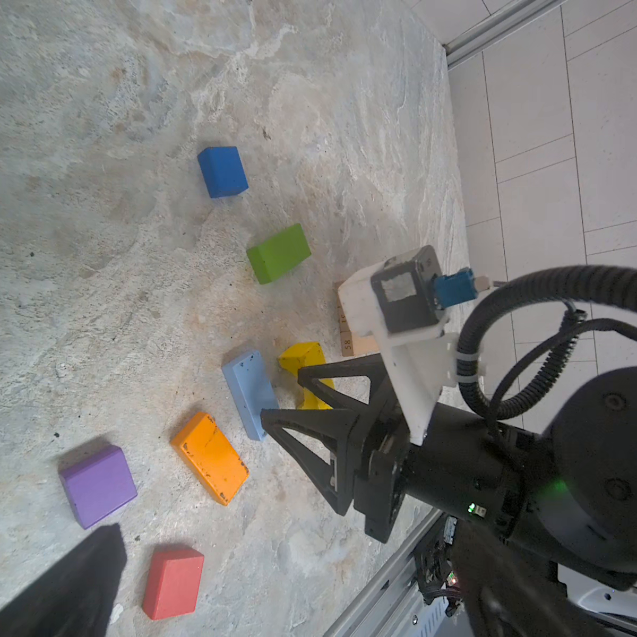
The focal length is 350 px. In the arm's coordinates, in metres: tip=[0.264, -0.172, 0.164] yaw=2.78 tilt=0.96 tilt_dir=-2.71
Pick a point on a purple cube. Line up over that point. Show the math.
Purple cube: at (100, 487)
Where the gripper would land: (99, 473)
Gap right in the image ≈ 0.001 m
Gap up in the image ≈ -0.007 m
Image right, in the arm's axes = (cos(yaw), sin(yaw)) = (cos(2.78), sin(2.78)) = (-0.935, 0.354)
Image up, in the arm's axes = (-sin(yaw), cos(yaw)) = (-0.354, -0.935)
Move = gap right × image right + gap up × image up = 0.001 × (-0.935, 0.354) + (-0.007) × (-0.354, -0.935) = (0.002, 0.007) m
New position = tip + move = (0.264, -0.172) + (0.002, 0.007) = (0.266, -0.165) m
Length of the move = √(0.002² + 0.007²) = 0.007 m
Lined up to begin with (within 0.02 m)? 0.007 < 0.02, so yes
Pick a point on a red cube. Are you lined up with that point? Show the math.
Red cube: at (174, 576)
Where the gripper would land: (99, 473)
Gap right in the image ≈ 0.050 m
Gap up in the image ≈ -0.064 m
Image right, in the arm's axes = (cos(yaw), sin(yaw)) = (cos(2.78), sin(2.78)) = (-0.935, 0.354)
Image up, in the arm's axes = (-sin(yaw), cos(yaw)) = (-0.354, -0.935)
Move = gap right × image right + gap up × image up = 0.050 × (-0.935, 0.354) + (-0.064) × (-0.354, -0.935) = (-0.024, 0.078) m
New position = tip + move = (0.264, -0.172) + (-0.024, 0.078) = (0.240, -0.094) m
Length of the move = √((-0.024)² + 0.078²) = 0.082 m
Lined up (within 0.02 m)? 0.082 ≥ 0.02, so no
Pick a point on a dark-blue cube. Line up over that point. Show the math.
Dark-blue cube: at (224, 175)
Where the gripper would land: (99, 473)
Gap right in the image ≈ 0.070 m
Gap up in the image ≈ 0.192 m
Image right, in the arm's axes = (cos(yaw), sin(yaw)) = (cos(2.78), sin(2.78)) = (-0.935, 0.354)
Image up, in the arm's axes = (-sin(yaw), cos(yaw)) = (-0.354, -0.935)
Move = gap right × image right + gap up × image up = 0.070 × (-0.935, 0.354) + 0.192 × (-0.354, -0.935) = (-0.133, -0.155) m
New position = tip + move = (0.264, -0.172) + (-0.133, -0.155) = (0.131, -0.327) m
Length of the move = √((-0.133)² + (-0.155)²) = 0.204 m
Lined up to begin with (within 0.02 m)? 0.204 ≥ 0.02, so no
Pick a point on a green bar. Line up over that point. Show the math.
Green bar: at (277, 255)
Where the gripper would land: (99, 473)
Gap right in the image ≈ 0.126 m
Gap up in the image ≈ 0.148 m
Image right, in the arm's axes = (cos(yaw), sin(yaw)) = (cos(2.78), sin(2.78)) = (-0.935, 0.354)
Image up, in the arm's axes = (-sin(yaw), cos(yaw)) = (-0.354, -0.935)
Move = gap right × image right + gap up × image up = 0.126 × (-0.935, 0.354) + 0.148 × (-0.354, -0.935) = (-0.170, -0.094) m
New position = tip + move = (0.264, -0.172) + (-0.170, -0.094) = (0.094, -0.266) m
Length of the move = √((-0.170)² + (-0.094)²) = 0.194 m
Lined up to begin with (within 0.02 m)? 0.194 ≥ 0.02, so no
